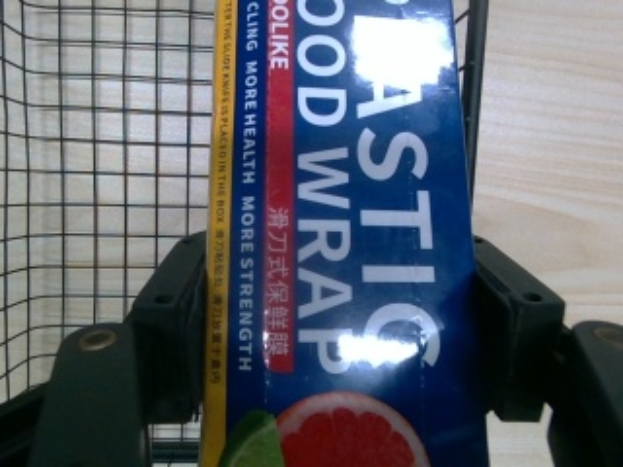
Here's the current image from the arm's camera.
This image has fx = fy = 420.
the blue plastic food wrap box located at (363, 193) distance from lens: 77 millimeters
distance camera to the point at (224, 411): 70 millimeters
the point at (464, 100) vs the point at (123, 343) farther: the point at (464, 100)
depth at the point at (353, 172): 77 millimeters
measured distance the blue plastic food wrap box located at (363, 193) to the point at (224, 411): 44 millimeters
spatial distance the point at (353, 172) to the point at (123, 343): 48 millimeters
